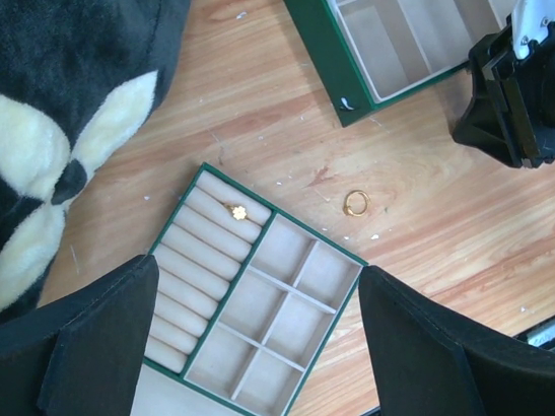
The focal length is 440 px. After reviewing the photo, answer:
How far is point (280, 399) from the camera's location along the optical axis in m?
0.345

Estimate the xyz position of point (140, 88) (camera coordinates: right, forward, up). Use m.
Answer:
(-0.084, 0.267, 0.073)

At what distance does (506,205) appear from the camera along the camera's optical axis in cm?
41.7

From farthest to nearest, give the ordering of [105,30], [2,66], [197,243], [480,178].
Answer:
[480,178]
[197,243]
[105,30]
[2,66]

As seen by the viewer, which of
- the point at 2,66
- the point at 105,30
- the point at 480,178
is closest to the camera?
the point at 2,66

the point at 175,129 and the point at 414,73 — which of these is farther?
the point at 414,73

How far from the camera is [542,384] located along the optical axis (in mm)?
54

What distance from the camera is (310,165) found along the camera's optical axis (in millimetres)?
373

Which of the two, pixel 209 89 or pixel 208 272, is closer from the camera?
pixel 208 272

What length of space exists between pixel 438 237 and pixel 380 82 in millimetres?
147

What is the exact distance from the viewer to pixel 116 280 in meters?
0.116

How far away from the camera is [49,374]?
7.3 centimetres

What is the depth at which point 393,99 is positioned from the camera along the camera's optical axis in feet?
1.089

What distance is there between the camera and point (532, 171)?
42.5cm

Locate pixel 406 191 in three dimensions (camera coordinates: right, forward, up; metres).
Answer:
(0.114, 0.393, 0.015)

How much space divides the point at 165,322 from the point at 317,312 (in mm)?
121

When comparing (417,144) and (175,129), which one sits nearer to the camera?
(175,129)

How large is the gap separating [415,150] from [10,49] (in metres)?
0.320

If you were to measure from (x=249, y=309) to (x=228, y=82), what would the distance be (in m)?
0.185

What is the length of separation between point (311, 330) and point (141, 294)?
9.81 inches

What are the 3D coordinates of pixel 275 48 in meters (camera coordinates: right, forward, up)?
(-0.002, 0.371, 0.134)

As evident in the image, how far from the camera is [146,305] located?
13.5cm

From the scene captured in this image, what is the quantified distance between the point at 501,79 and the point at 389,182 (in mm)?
130
